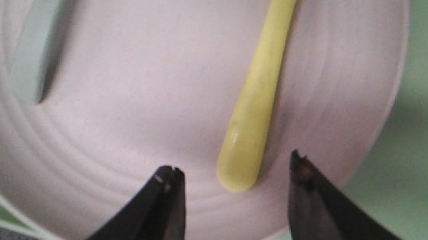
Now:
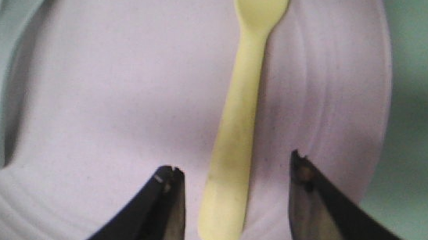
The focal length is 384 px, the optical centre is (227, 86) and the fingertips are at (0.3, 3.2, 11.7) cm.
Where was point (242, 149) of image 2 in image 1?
[265, 100]
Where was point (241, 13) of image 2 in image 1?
out of view
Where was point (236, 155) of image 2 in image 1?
[259, 104]
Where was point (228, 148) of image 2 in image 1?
[253, 97]
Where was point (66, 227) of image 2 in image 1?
[92, 164]
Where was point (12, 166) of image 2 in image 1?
[47, 102]
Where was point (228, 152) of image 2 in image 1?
[252, 100]
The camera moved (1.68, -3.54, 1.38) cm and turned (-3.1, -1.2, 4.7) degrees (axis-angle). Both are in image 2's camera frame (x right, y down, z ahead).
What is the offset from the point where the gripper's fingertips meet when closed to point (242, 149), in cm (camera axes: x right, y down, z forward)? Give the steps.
Match in image 1: (265, 100)
Lens distortion: small
Corrected for the turn = (265, 100) rotated by (3.1, 1.2, -4.7) degrees = (273, 76)
Shift in y = 76 − 149 = -73 px
Pixels from centre = 76 − 86 = -10 px
Depth = (focal length × move down − pixels from centre × move ahead) ÷ shift = (384 × (-3.54) − (-10) × 1.38) ÷ (-73) = (-1359.36 − (-13.8)) ÷ (-73) = -1345.56 ÷ (-73) = 18.4 cm
Right of the camera = (x − centre x) × depth ÷ focal length = (242 − 227) × 18.4 ÷ 384 = 0.7 cm
Down from the camera = (y − centre y) × depth ÷ focal length = (149 − 86) × 18.4 ÷ 384 = 3.0 cm
Offset = (right, down, depth) − fingertips = (0.7, 3.0, 18.4) − (0.3, 3.2, 11.7) = (0.4, -0.2, 6.7) cm
If I closed now, would that point be between the fingertips? no
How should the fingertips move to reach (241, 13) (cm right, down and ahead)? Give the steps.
Match in image 1: out of view, so can't triangulate
Depth by eye ≈ 17.9 cm
Right of the camera = (x − centre x) × depth ÷ focal length = (241 − 227) × 17.9 ÷ 384 = 0.7 cm
Down from the camera = (y − centre y) × depth ÷ focal length = (13 − 86) × 17.9 ÷ 384 = -3.4 cm
Offset = (right, down, depth) − fingertips = (0.7, -3.4, 17.9) − (0.3, 3.2, 11.7) = (0.4, -6.6, 6.2) cm
If I closed now, would that point be between the fingertips? no
